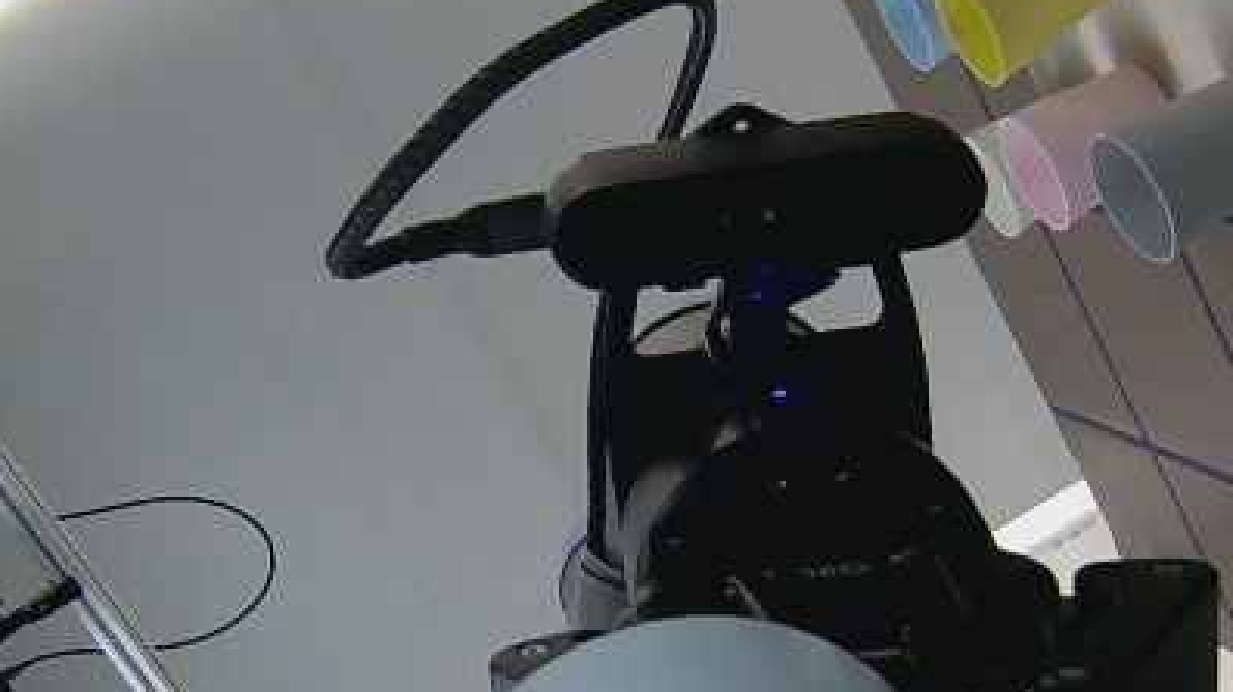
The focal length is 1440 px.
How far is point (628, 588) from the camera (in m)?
0.294
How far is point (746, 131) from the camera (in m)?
0.281
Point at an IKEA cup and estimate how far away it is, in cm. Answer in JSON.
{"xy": [1172, 169], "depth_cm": 72.4}
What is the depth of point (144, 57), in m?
2.131
